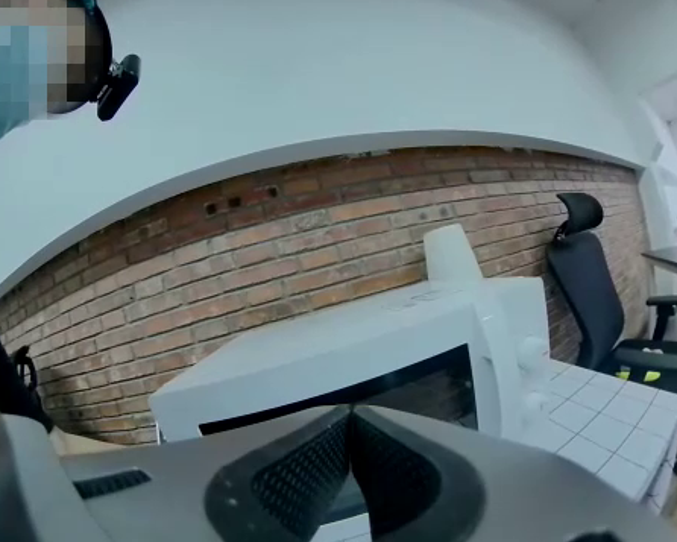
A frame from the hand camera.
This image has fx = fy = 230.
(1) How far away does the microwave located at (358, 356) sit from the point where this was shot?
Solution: 18.8 centimetres.
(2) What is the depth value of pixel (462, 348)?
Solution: 19.6 centimetres.
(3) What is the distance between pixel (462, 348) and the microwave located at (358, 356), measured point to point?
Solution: 10.2 centimetres.
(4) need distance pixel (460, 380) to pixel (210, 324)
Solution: 66.5 centimetres.
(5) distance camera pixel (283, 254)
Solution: 66.8 centimetres.
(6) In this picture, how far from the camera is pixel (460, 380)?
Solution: 19.4 centimetres.
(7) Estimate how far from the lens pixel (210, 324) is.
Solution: 62.5 centimetres.
